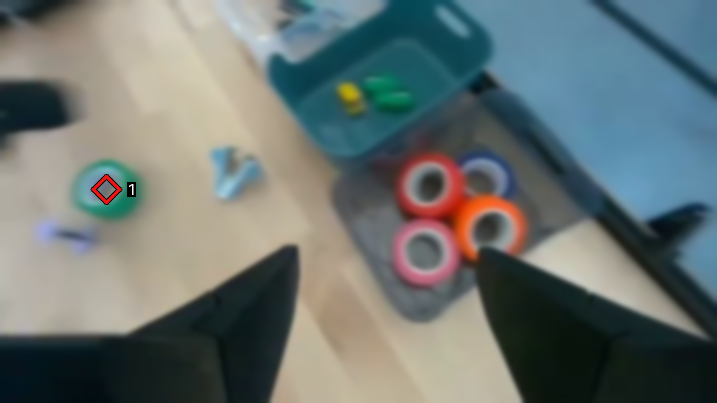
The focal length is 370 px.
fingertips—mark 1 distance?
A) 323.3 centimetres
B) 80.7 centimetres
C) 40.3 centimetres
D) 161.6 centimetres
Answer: C
